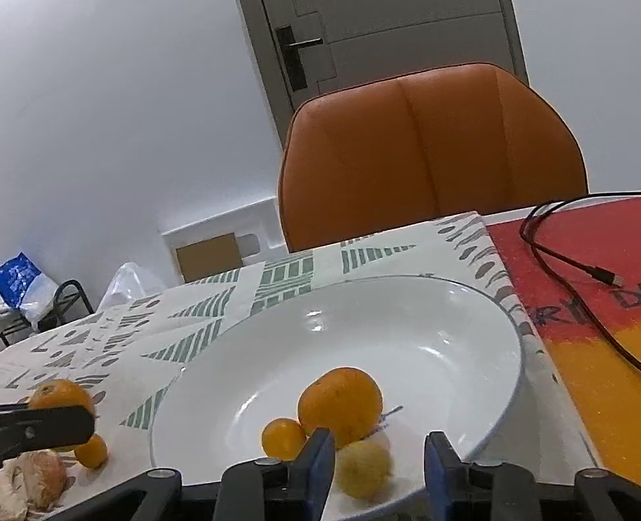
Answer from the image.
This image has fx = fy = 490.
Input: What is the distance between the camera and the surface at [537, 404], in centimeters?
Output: 21.2cm
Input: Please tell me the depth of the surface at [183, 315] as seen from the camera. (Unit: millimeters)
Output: 476mm
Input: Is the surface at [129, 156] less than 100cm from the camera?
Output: nope
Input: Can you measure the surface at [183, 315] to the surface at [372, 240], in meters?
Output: 0.208m
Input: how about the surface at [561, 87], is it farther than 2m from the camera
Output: nope
